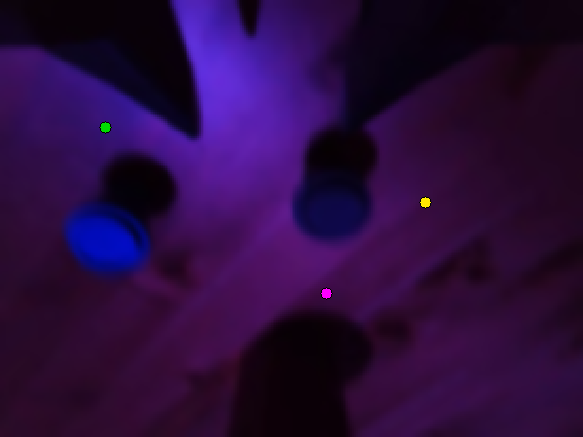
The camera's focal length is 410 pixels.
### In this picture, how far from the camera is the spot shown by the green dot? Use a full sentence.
The range from the camera to the spot shown by the green dot is 20.5 cm.

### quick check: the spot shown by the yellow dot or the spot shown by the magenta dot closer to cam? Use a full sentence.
Checking the spot shown by the yellow dot against the spot shown by the magenta dot, the one with less depth is the spot shown by the yellow dot.

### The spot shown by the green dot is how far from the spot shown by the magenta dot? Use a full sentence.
The direct distance between the spot shown by the magenta dot and the spot shown by the green dot works out to 16.2 cm.

